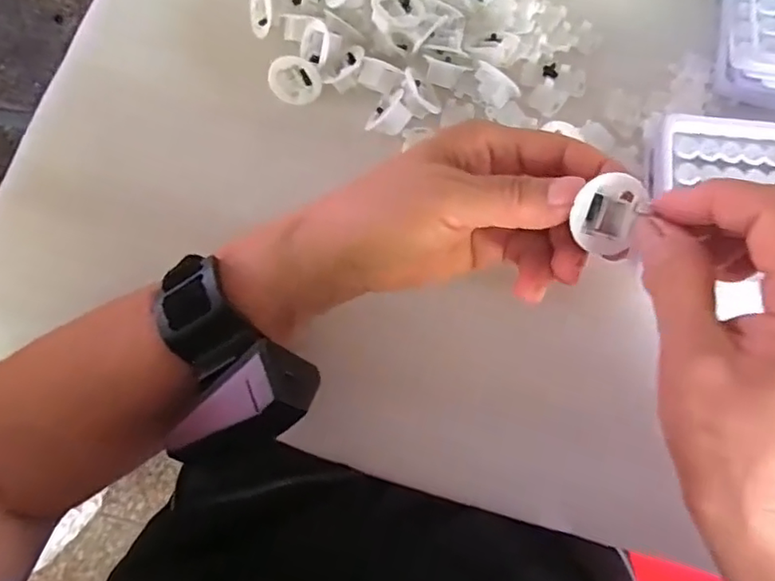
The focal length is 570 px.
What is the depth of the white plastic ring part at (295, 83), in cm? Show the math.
Opposite edges: (267, 80), (322, 80)
Physical span ~ 3.4 cm
Span in pixels = 322 - 267 = 55 px
Distance from the camera = focal length * physical span / span in pixels = 570 * 3.4 / 55 = 35.2 cm
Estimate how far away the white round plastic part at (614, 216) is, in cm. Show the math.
Opposite edges: (626, 173), (589, 254)
Physical span ~ 3.6 cm
Span in pixels = sqrt((626 - 589)**2 + (254 - 173)**2) = 89 px
Distance from the camera = focal length * physical span / span in pixels = 570 * 3.6 / 89 = 23.1 cm
